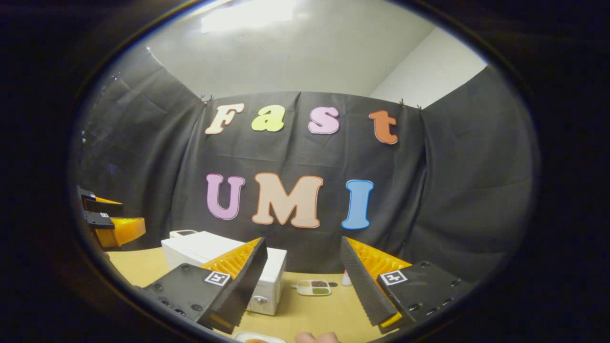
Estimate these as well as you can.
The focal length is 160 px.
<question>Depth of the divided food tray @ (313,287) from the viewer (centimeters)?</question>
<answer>About 53.9 cm.</answer>
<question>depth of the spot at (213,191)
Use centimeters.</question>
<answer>The camera is 82.7 cm from the spot at (213,191).</answer>
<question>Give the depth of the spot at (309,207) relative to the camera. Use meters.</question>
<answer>Its depth is about 0.785 m.</answer>
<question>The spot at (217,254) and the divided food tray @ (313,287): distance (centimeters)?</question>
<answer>roughly 47.8 cm</answer>
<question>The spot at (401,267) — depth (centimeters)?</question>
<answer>About 7.4 cm from the camera.</answer>
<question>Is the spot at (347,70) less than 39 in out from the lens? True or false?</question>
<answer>False.</answer>
